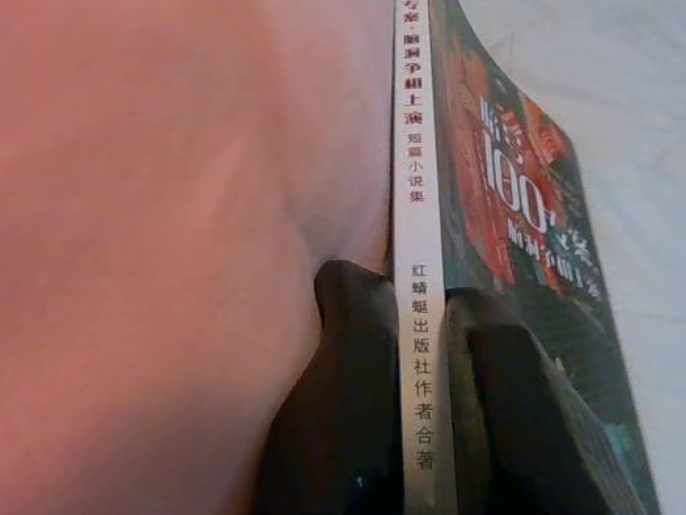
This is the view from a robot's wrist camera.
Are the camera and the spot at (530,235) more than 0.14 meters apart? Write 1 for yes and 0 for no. 1
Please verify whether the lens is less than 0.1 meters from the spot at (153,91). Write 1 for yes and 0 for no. 1
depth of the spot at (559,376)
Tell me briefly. Somewhere near 0.072 meters.
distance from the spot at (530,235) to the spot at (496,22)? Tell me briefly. Straight line: 0.206 meters.
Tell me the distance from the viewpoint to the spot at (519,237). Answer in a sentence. The depth is 0.173 meters.
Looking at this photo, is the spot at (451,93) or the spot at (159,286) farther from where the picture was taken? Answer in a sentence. The spot at (451,93) is further.
